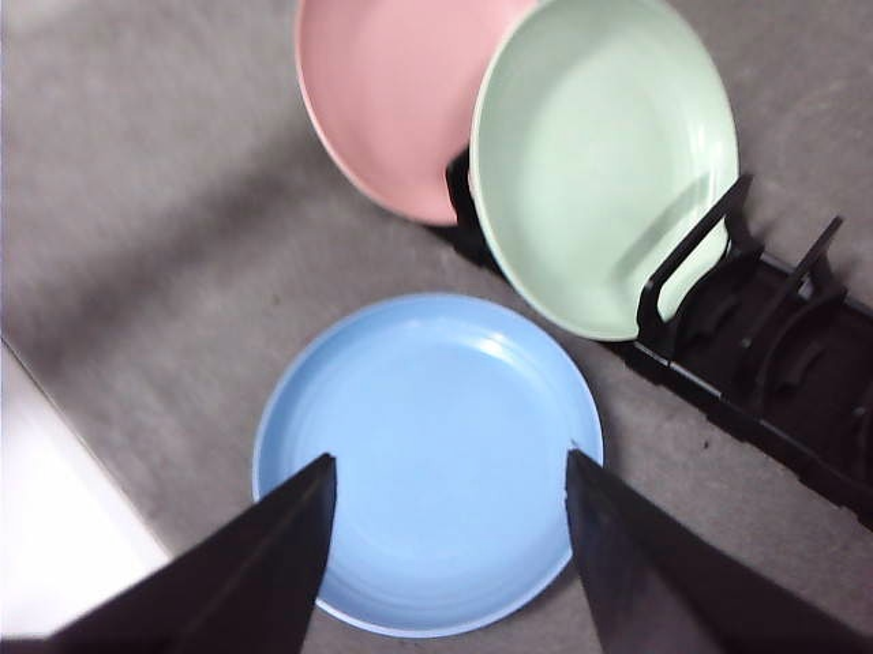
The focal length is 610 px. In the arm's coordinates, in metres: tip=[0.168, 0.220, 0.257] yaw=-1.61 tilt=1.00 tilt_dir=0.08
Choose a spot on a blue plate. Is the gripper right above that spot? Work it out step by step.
Blue plate: at (430, 457)
Going straight down, the gripper lands at: (527, 652)
Gap right in the picture ≈ -0.050 m
Gap up in the picture ≈ 0.102 m
Picture right, in the arm's axes = (cos(yaw), sin(yaw)) = (cos(-1.61), sin(-1.61)) = (-0.039, -0.999)
Picture up, in the arm's axes = (-sin(yaw), cos(yaw)) = (0.999, -0.039)
Move = gap right × picture right + gap up × picture up = -0.050 × (-0.039, -0.999) + 0.102 × (0.999, -0.039) = (0.104, 0.046) m
Goal = tip + move = (0.168, 0.220) + (0.104, 0.046) = (0.272, 0.266) m
Distance to move = √(0.104² + 0.046²) = 0.114 m
Lined up (within 0.02 m)? 0.114 ≥ 0.02, so no
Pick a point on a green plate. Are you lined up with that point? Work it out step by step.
Green plate: at (600, 164)
Going straight down, the gripper lands at: (527, 652)
Gap right in the picture ≈ 0.068 m
Gap up in the picture ≈ 0.257 m
Picture right, in the arm's axes = (cos(yaw), sin(yaw)) = (cos(-1.61), sin(-1.61)) = (-0.039, -0.999)
Picture up, in the arm's axes = (-sin(yaw), cos(yaw)) = (0.999, -0.039)
Move = gap right × picture right + gap up × picture up = 0.068 × (-0.039, -0.999) + 0.257 × (0.999, -0.039) = (0.254, -0.078) m
Goal = tip + move = (0.168, 0.220) + (0.254, -0.078) = (0.422, 0.142) m
Distance to move = √(0.254² + (-0.078)²) = 0.266 m
Lined up (within 0.02 m)? 0.266 ≥ 0.02, so no
